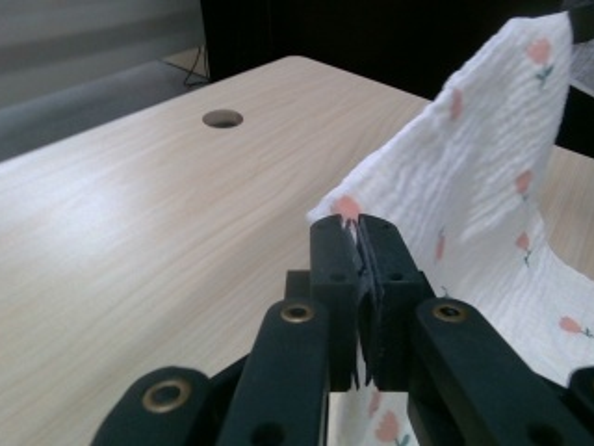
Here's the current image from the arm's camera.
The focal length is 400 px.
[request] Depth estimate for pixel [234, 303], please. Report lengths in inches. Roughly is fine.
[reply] 12 inches
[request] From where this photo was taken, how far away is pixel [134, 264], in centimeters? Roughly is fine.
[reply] 32 centimeters
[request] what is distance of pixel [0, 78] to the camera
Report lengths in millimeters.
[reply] 1252 millimeters
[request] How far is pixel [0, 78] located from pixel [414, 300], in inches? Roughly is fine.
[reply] 61 inches
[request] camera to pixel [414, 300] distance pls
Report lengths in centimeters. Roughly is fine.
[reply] 8 centimeters
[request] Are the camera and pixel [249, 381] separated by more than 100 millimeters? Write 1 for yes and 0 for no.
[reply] 0
